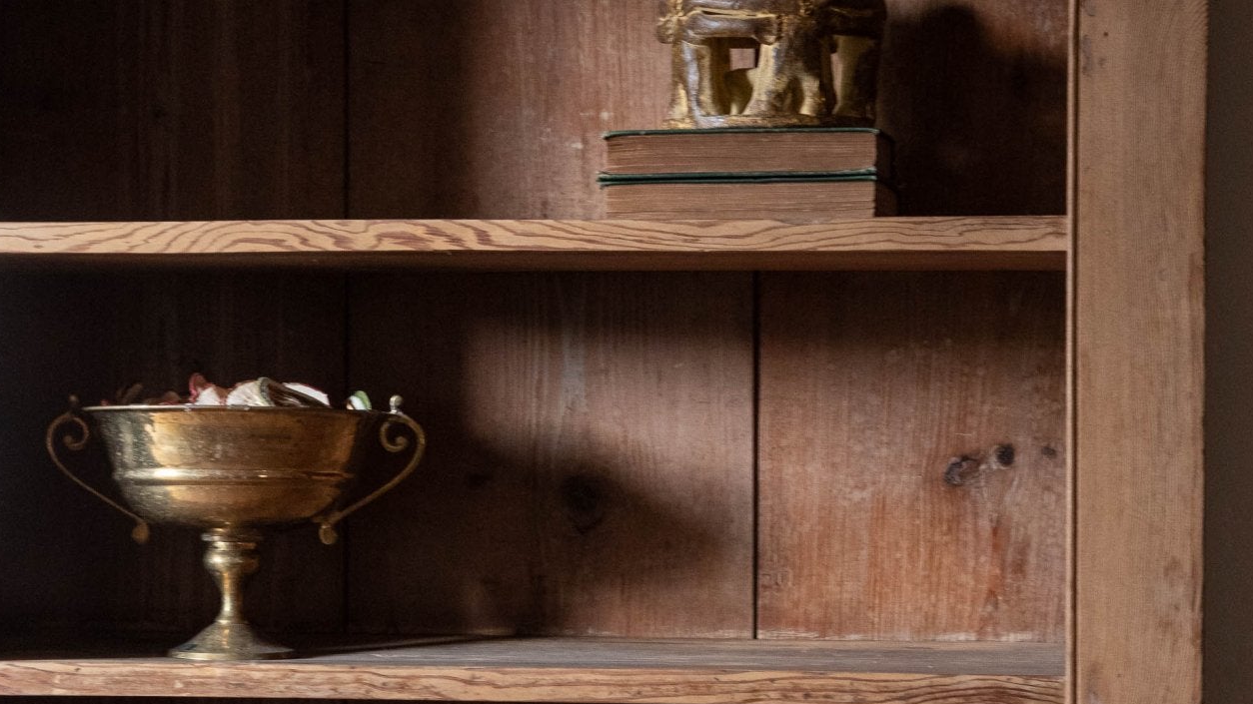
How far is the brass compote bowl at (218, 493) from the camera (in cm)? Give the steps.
Edges: (45, 443), (426, 443)
Actual size ≈ 30.4 cm
Size in the image = 426 - 45 = 381 px
Focal length ≈ 1990 px
Depth = focal length * actual size / size in the image = 1990 * 30.4 / 381 = 158.8 cm
